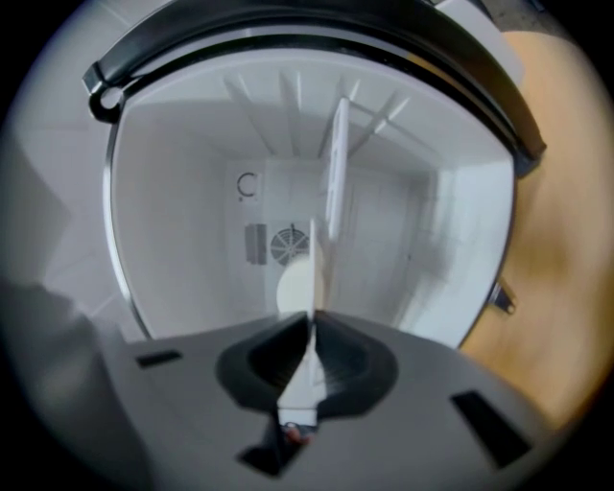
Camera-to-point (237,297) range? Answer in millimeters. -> About 305 mm
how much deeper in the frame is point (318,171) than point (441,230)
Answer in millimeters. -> About 68 mm
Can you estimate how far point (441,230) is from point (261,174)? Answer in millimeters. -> About 325 mm
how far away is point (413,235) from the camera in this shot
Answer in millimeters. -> About 245 mm
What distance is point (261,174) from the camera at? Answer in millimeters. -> About 246 mm
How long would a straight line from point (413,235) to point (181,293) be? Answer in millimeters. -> About 391 mm
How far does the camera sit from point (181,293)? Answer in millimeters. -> About 145 mm
